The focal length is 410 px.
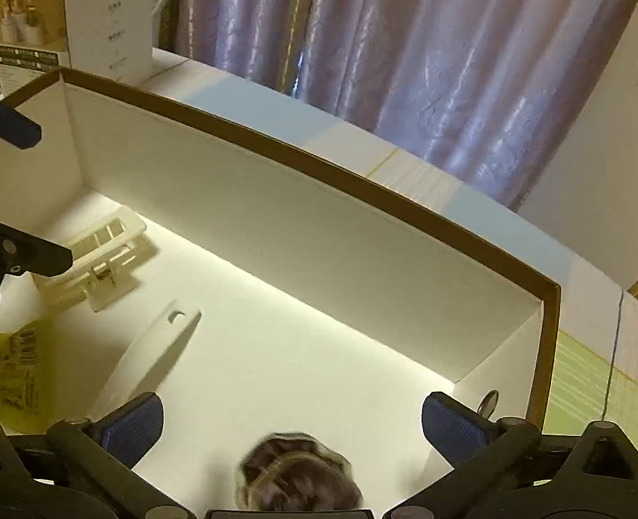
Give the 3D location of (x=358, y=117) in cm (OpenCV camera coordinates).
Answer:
(14.2, -49.4, 139.6)

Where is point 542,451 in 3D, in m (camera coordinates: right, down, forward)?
(0.051, 0.042, 0.077)

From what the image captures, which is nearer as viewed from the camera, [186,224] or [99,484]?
[99,484]

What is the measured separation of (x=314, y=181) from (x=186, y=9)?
1.524 metres

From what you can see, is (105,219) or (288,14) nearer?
(105,219)

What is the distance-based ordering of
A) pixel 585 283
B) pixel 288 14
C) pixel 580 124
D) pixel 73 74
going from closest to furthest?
pixel 73 74
pixel 585 283
pixel 580 124
pixel 288 14

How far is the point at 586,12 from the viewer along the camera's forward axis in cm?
78.5

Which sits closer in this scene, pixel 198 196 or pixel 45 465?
pixel 45 465

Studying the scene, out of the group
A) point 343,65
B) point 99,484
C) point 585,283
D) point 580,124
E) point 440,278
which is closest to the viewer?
point 99,484

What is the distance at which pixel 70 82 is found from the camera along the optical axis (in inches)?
9.30

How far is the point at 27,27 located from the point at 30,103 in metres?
0.145

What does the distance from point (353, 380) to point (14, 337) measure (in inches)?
8.76

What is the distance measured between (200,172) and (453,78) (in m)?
1.146

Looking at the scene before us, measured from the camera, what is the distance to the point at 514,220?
0.406 m

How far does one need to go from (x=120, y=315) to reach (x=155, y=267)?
4.5 cm

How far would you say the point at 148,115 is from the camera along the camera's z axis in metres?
0.227

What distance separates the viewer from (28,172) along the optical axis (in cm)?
24.9

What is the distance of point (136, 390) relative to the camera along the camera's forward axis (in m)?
0.222

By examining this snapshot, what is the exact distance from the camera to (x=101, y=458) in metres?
0.067

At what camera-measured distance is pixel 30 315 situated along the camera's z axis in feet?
0.772

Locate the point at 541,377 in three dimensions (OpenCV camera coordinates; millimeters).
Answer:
(95, 47, 155)

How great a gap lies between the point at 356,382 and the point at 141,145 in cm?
20.7

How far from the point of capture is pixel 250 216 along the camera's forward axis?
0.815ft
